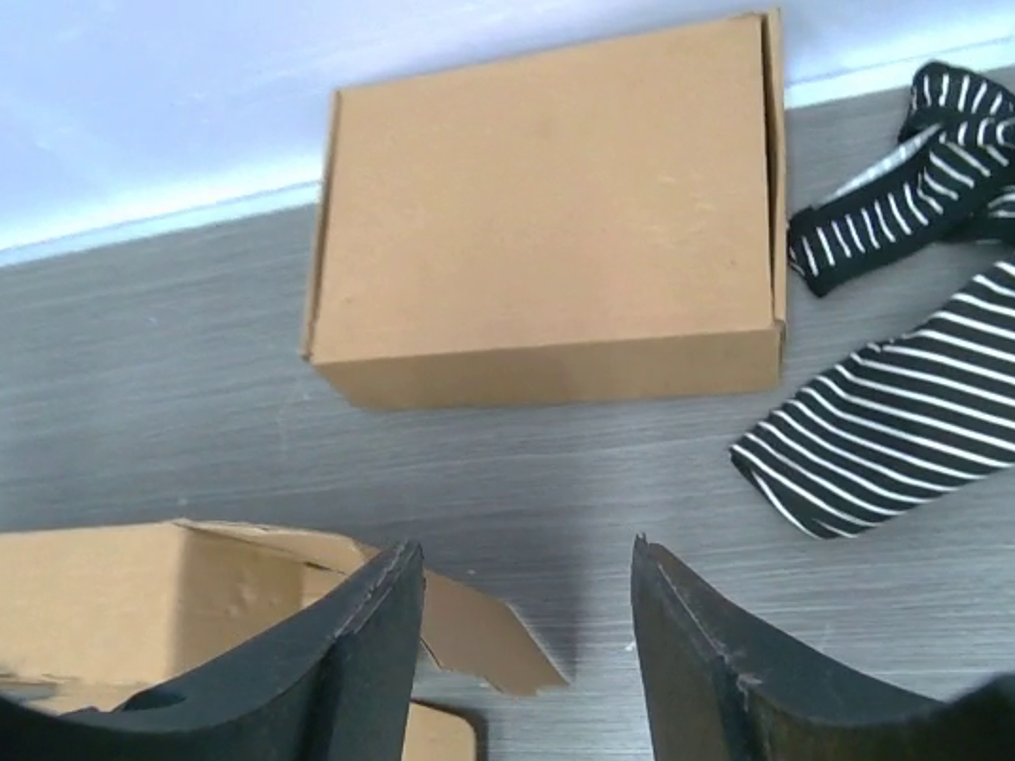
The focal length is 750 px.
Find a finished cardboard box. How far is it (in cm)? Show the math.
Location: (542, 190)
Edges: (318, 222), (785, 200)
Apparent size = sqrt((785 - 318)^2 + (222 - 200)^2) = 468 px
Real size: about 26.5 cm
Depth = focal length * real size / apparent size = 750 * 26.5 / 468 = 42.5 cm
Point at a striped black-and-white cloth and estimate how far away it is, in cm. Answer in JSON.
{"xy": [997, 398], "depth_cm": 32.8}
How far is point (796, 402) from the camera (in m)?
0.393
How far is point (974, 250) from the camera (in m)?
0.390
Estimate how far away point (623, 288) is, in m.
0.378
